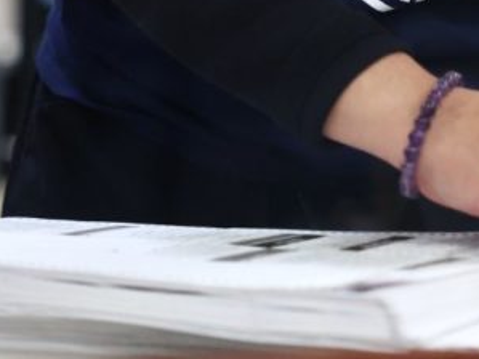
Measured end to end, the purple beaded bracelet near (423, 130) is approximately 2.7 inches.
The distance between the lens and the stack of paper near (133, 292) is 40.3 inches.
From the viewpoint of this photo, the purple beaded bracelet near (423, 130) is 43.8 inches away.
